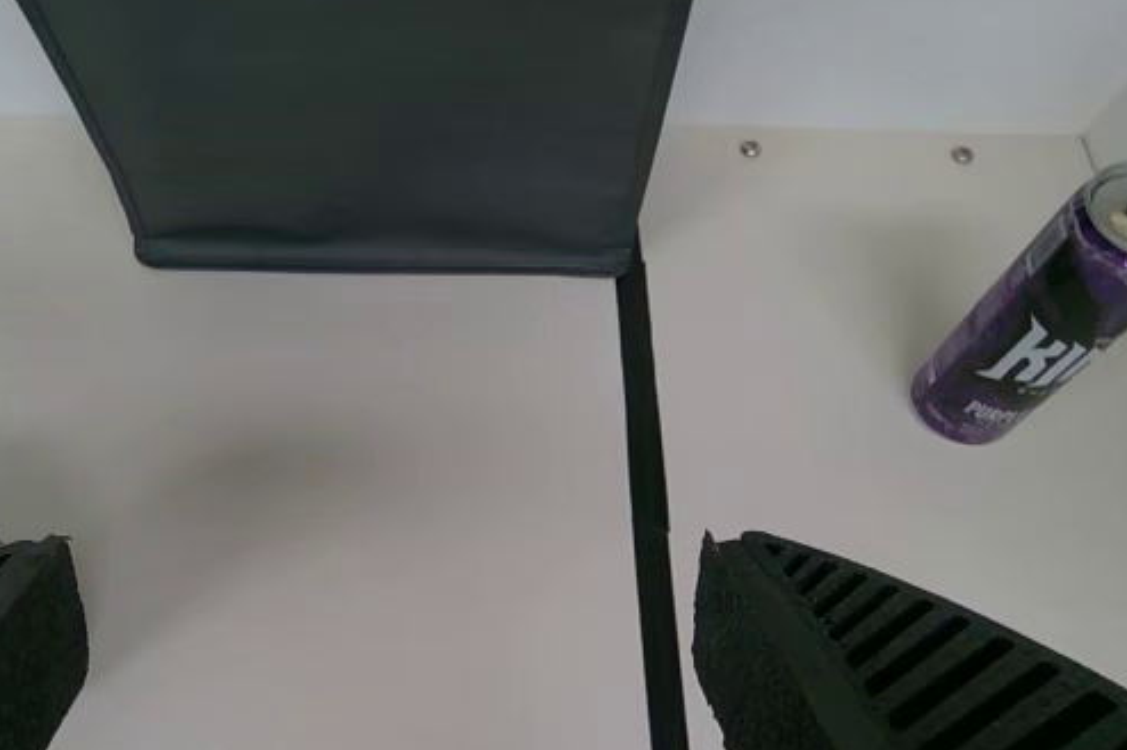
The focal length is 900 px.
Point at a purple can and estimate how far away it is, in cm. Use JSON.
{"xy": [1103, 263], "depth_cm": 36.8}
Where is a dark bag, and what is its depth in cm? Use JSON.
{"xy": [398, 115], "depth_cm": 43.8}
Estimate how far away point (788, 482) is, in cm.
48.2
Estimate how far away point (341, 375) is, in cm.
50.6
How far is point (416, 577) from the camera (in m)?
0.46
